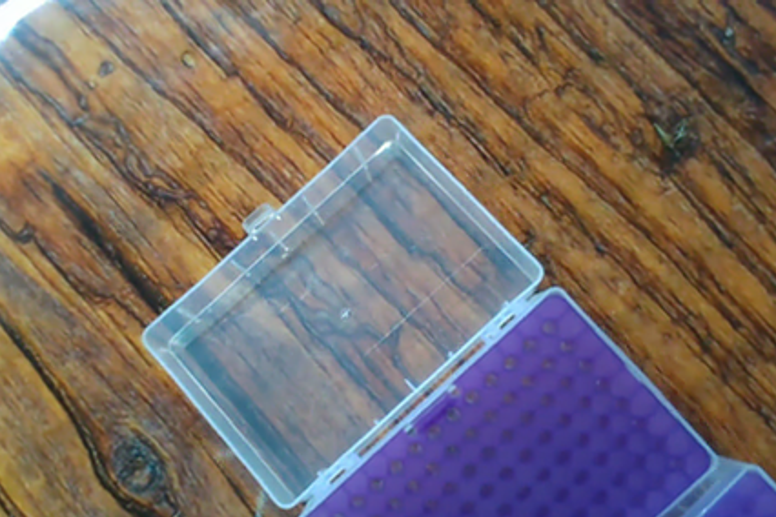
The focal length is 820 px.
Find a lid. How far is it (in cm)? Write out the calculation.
Pixel: (316, 334)
Endpoints: (212, 423), (461, 186)
Apparent size = √((461 − 212)² + (423 − 186)²) = 344 px
Real size ≈ 13.6 cm
Distance = focal length × real size / apparent size = 820 × 13.6 / 344 = 32.4 cm
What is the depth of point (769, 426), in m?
0.324
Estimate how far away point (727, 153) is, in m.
0.327
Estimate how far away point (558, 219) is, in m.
0.328
